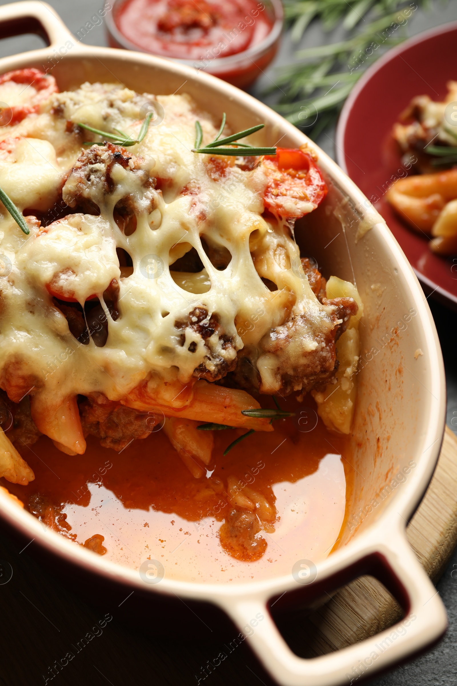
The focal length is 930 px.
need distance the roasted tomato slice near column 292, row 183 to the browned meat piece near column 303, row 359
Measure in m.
0.062 m
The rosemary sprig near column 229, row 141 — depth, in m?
0.298 m
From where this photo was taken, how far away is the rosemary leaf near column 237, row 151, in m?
0.296 m
